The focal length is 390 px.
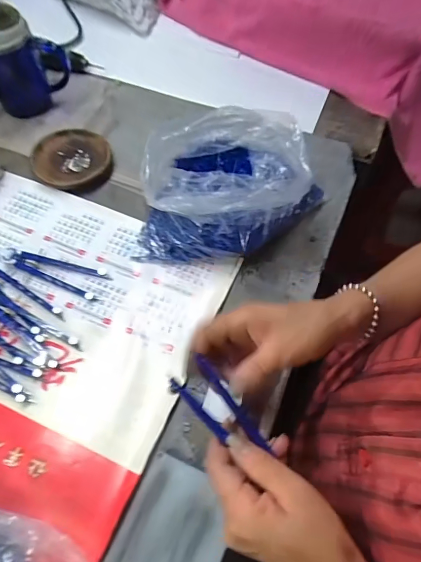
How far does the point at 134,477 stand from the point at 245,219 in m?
0.29

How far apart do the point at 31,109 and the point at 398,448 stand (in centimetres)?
66.4

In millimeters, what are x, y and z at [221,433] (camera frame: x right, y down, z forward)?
(8, 115, 290)

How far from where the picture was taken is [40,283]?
47.7 centimetres

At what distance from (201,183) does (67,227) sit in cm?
20.5

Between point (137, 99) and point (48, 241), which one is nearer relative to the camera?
point (48, 241)

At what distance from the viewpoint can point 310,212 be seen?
52.6cm

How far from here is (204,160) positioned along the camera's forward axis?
531 mm

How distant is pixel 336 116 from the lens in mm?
630

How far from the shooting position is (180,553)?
33.4cm

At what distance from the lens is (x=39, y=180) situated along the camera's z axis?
0.55 m

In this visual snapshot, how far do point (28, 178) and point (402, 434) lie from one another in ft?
1.82

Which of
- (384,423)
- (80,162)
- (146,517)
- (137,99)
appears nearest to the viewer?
(384,423)

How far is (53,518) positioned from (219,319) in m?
0.25

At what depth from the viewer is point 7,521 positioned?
0.32 meters

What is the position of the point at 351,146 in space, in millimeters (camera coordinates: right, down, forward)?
(214, -203, 609)

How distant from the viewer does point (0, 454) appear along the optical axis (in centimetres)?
38.2

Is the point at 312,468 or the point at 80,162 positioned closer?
the point at 312,468

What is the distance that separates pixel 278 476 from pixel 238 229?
0.27 m

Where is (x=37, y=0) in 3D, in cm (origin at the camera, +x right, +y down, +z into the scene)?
(-35.7, -57.5, 81.1)

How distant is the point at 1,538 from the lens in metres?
0.33

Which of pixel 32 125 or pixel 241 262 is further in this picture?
pixel 32 125

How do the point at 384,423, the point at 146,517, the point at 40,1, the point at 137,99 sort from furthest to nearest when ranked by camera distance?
the point at 40,1, the point at 137,99, the point at 146,517, the point at 384,423
